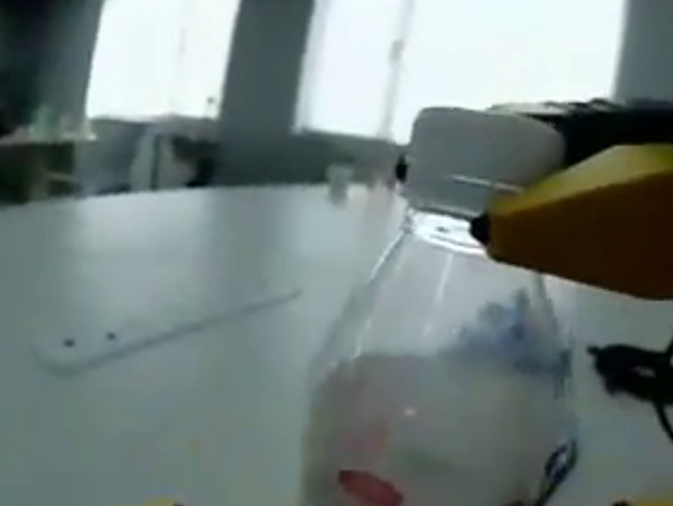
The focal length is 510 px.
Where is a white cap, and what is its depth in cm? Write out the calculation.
Pixel: (473, 158)
Endpoints: (406, 156), (554, 170)
Size in the image = √((554 − 406)² + (170 − 156)²) = 149 px
True size ≈ 2.7 cm
Distance from the camera = focal length × true size / size in the image = 510 × 2.7 / 149 = 9.2 cm
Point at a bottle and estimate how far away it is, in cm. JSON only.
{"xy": [437, 416], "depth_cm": 9.1}
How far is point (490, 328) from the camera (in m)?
0.09
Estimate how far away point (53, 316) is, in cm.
36.0
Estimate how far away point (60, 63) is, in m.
3.63
